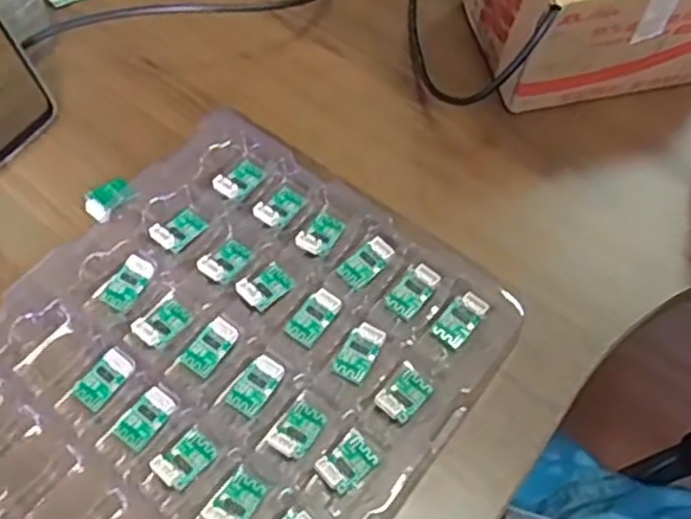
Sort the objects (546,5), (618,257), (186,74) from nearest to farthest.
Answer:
(546,5) < (618,257) < (186,74)

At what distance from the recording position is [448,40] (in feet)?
1.592

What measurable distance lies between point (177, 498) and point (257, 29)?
0.979ft

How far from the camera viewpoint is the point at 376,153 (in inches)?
17.28

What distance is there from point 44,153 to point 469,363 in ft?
0.891

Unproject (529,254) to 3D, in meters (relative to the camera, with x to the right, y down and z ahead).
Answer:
(0.101, -0.003, 0.408)

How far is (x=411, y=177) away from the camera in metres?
0.429

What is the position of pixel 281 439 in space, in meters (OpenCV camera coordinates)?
(-0.030, 0.082, 0.345)

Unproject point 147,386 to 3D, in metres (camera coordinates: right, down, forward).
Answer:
(-0.094, 0.060, 0.355)

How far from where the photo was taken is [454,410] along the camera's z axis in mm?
359

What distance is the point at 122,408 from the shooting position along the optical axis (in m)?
0.349

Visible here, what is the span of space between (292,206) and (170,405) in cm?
12.7

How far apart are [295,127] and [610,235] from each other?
19.5 centimetres

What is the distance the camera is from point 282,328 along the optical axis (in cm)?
38.0

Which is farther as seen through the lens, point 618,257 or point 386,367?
point 618,257

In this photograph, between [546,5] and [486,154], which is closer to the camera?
[546,5]

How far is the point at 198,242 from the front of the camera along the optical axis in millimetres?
401

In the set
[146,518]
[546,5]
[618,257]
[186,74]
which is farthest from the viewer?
[186,74]

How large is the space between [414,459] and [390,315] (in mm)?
75

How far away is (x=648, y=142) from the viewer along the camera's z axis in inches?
17.63

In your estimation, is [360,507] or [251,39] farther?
[251,39]

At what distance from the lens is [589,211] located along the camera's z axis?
42.7 cm

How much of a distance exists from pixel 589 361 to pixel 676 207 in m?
0.121
